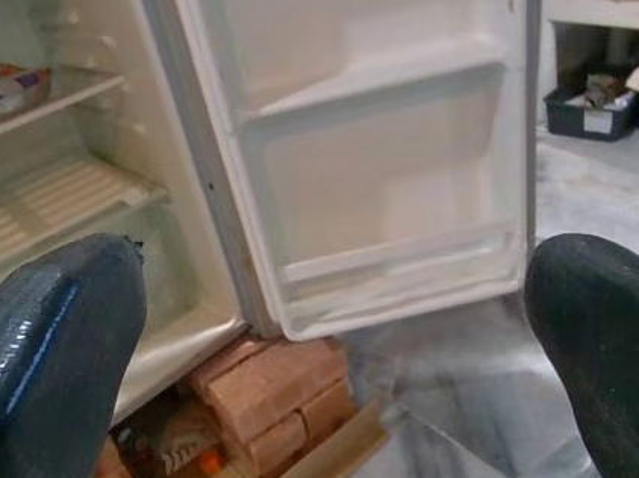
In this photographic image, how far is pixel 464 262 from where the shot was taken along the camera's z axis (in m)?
0.90

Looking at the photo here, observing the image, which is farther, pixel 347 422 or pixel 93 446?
pixel 347 422

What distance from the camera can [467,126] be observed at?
823 mm

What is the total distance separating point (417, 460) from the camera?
1033 mm

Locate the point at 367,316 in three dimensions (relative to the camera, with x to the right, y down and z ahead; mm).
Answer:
(68, 113, 894)

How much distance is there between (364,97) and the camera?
76.0 cm

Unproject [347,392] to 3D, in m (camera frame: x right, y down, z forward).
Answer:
(0.047, 0.260, 1.048)

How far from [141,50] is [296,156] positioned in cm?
23.5

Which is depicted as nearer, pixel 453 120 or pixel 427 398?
pixel 453 120

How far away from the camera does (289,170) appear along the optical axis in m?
0.80

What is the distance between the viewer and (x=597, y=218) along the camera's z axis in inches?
58.34

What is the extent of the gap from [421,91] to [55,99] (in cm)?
48.1

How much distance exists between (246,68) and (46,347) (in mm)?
714

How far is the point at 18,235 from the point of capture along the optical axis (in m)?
0.86

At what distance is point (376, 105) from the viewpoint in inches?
30.49

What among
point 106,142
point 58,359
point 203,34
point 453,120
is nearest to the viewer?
point 58,359

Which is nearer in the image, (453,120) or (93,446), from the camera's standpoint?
(93,446)

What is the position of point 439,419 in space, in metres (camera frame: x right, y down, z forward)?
(0.210, 0.317, 1.089)

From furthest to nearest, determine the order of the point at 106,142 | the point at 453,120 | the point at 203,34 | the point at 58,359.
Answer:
the point at 106,142
the point at 453,120
the point at 203,34
the point at 58,359

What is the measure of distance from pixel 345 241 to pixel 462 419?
1.375ft

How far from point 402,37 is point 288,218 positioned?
0.28m

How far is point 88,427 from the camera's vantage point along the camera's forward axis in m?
0.08
